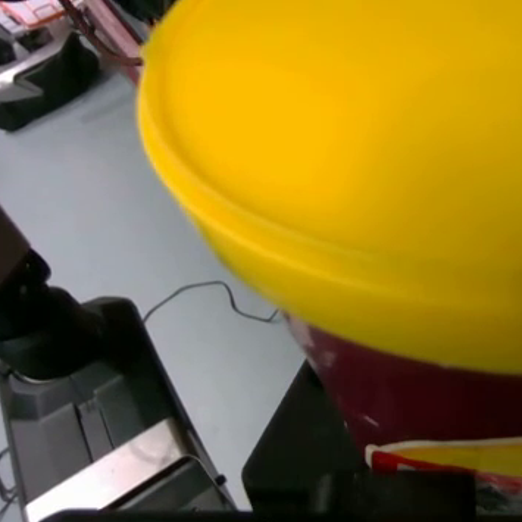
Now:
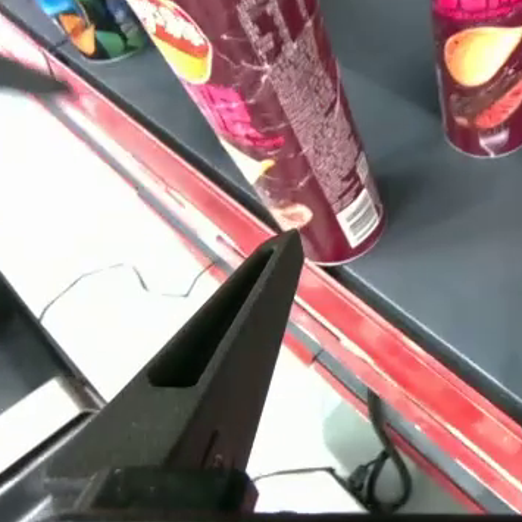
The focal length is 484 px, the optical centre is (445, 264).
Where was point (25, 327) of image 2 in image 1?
[148, 365]
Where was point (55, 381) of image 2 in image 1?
[165, 423]
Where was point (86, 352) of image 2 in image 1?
[176, 360]
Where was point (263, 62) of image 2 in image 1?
moved
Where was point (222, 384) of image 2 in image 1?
on the gripper
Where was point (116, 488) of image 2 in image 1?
on the gripper
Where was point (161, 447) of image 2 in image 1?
on the gripper
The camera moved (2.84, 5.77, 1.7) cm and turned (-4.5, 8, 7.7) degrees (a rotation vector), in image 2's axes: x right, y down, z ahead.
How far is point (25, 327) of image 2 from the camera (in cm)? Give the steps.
In image 1: (148, 365)
Lens distortion: small
Corrected for the turn = (148, 365) rotated by (4.5, -8, -7.7) degrees = (68, 381)
Shift in y = 381 − 327 = 54 px
Pixels from centre = 381 − 264 = 117 px
Depth = (focal length × move down − pixels from centre × move ahead) ÷ shift = (484 × 5.77 − 117 × 1.7) ÷ 54 = (2792.68 − 198.9) ÷ 54 = 2593.78 ÷ 54 = 48.0 cm
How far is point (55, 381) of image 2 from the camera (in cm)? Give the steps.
In image 1: (165, 423)
Lens distortion: small
Corrected for the turn = (165, 423) rotated by (4.5, -8, -7.7) degrees = (100, 437)
Shift in y = 437 − 381 = 56 px
Pixels from centre = 437 − 264 = 173 px
Depth = (focal length × move down − pixels from centre × move ahead) ÷ shift = (484 × 5.77 − 173 × 1.7) ÷ 56 = (2792.68 − 294.1) ÷ 56 = 2498.58 ÷ 56 = 44.6 cm
